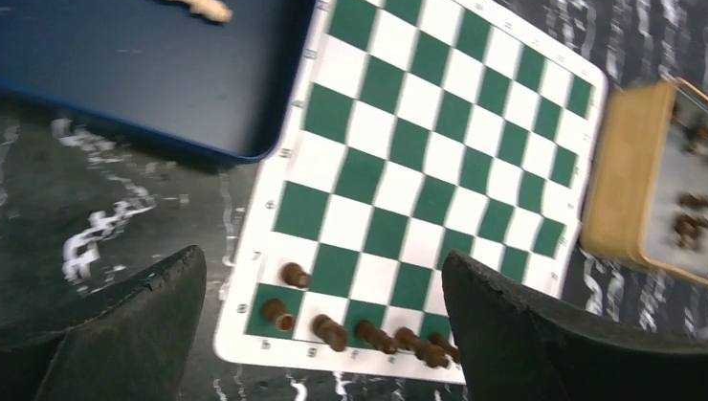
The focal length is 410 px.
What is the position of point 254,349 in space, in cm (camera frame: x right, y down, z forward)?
(-7.0, 10.5, 28.5)

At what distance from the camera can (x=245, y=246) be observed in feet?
0.912

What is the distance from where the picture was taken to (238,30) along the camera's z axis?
26.7cm

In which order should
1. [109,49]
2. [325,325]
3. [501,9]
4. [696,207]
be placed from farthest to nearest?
1. [696,207]
2. [501,9]
3. [325,325]
4. [109,49]

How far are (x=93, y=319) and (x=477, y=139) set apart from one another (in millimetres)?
342

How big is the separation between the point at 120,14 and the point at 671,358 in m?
0.284

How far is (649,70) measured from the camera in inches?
19.24

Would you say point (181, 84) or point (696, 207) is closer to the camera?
point (181, 84)

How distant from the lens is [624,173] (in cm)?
42.5

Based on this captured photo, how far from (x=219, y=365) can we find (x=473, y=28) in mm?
335

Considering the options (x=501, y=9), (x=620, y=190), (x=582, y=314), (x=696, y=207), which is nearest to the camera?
(x=582, y=314)

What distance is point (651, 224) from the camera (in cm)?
50.1

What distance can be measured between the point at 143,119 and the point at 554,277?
399mm

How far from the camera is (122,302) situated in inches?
3.40

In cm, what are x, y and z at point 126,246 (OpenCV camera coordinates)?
(-13.9, 2.8, 24.4)

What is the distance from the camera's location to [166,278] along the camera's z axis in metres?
0.107

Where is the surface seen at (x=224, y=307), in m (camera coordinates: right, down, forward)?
(-0.088, 0.072, 0.273)

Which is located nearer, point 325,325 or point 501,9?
point 325,325

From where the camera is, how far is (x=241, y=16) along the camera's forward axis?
26.7 cm

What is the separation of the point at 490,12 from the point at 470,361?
339mm

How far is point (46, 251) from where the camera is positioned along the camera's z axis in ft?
0.736

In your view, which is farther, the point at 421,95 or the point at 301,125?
the point at 421,95

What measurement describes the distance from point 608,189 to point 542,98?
0.396 feet
